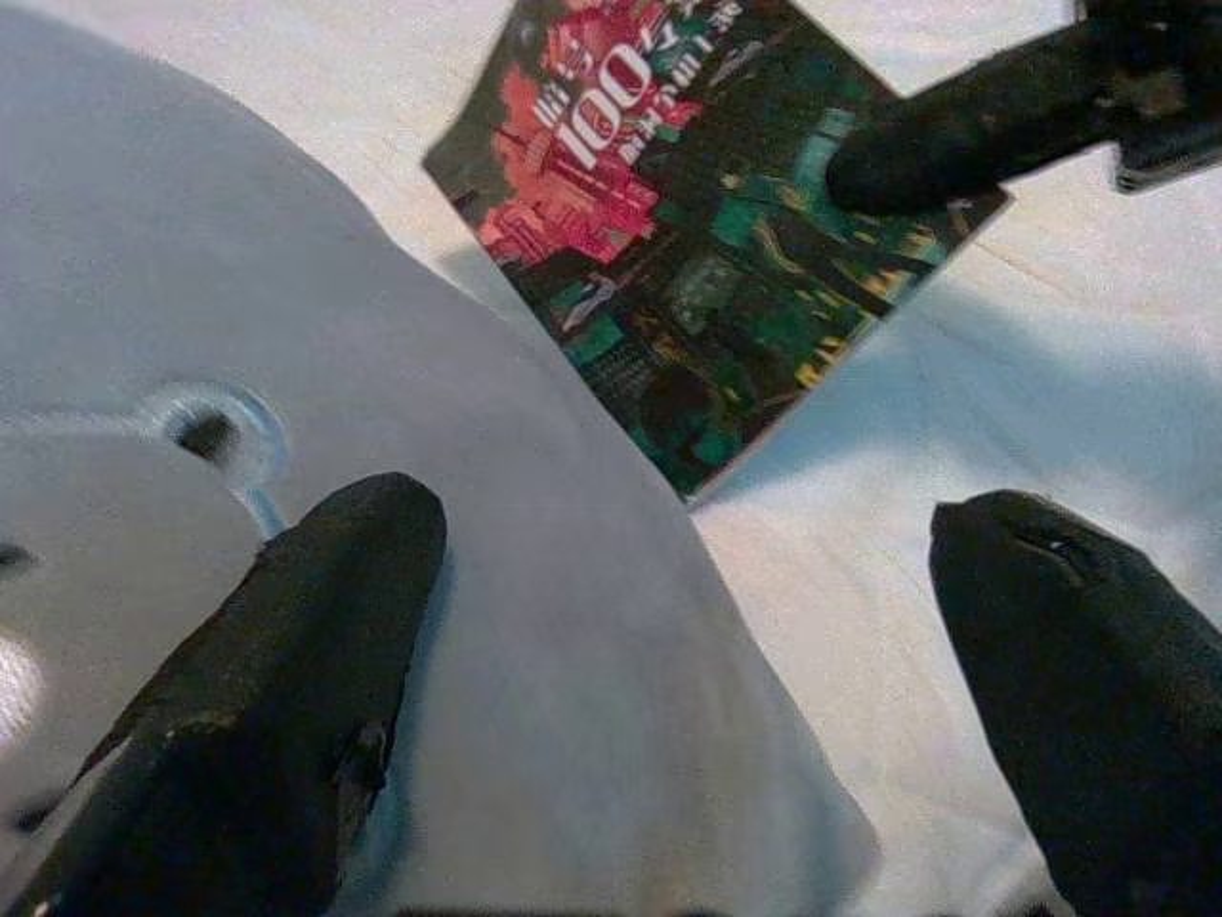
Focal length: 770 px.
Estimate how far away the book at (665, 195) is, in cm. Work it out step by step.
Actual size: about 14.5 cm
Endpoints: (537, 317), (832, 37)
Apparent size = sqrt((832 - 537)^2 + (317 - 37)^2) = 407 px
Distance from the camera = focal length * actual size / apparent size = 770 * 14.5 / 407 = 27.4 cm
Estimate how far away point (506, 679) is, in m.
0.110
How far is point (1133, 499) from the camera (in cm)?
30.8
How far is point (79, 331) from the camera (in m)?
0.111
